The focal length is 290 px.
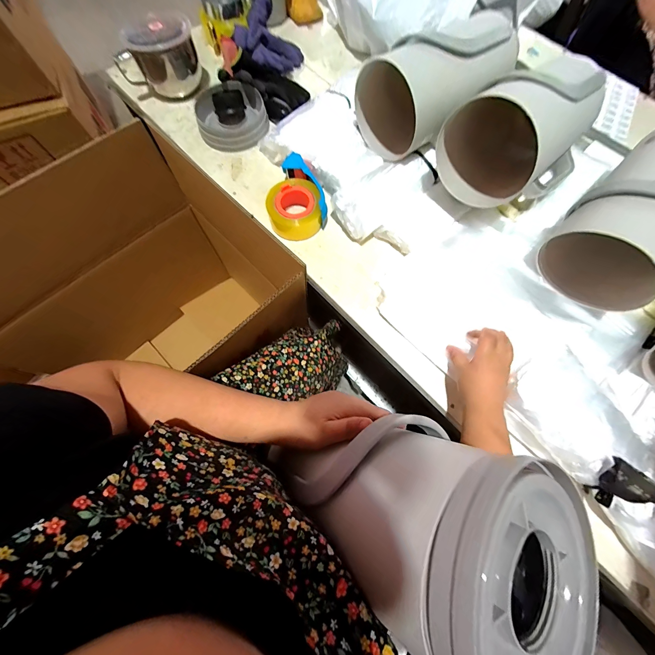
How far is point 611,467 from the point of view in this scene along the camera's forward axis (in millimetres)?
391

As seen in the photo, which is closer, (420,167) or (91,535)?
(91,535)

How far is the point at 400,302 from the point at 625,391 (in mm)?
369

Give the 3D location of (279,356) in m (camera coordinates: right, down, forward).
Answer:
(-0.082, 0.050, 0.503)

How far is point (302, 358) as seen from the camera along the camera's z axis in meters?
0.514

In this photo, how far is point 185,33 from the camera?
1.991 feet

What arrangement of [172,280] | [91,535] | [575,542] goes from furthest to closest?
[172,280] > [575,542] > [91,535]

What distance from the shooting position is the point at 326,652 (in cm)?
19.4

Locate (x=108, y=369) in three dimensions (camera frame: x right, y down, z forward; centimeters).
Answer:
(-22.7, 4.4, 30.4)

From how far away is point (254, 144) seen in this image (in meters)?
0.649

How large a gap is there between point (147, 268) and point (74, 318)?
0.769 ft

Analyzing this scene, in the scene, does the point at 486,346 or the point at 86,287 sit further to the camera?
the point at 86,287

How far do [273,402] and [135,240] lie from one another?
2.318 feet

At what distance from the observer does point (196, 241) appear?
36.83 inches

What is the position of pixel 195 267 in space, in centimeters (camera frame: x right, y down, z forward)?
(-46.3, -21.1, 102.8)

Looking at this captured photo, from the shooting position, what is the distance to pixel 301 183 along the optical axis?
56.4cm

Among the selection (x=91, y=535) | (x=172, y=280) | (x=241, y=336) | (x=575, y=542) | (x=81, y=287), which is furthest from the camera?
(x=172, y=280)

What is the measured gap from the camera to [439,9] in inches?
23.62

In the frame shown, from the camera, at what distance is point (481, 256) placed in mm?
521

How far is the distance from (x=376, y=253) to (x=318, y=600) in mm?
508

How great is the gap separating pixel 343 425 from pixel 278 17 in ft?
3.427

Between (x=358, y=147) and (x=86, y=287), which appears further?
(x=86, y=287)

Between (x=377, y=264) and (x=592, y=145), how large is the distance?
0.537 metres
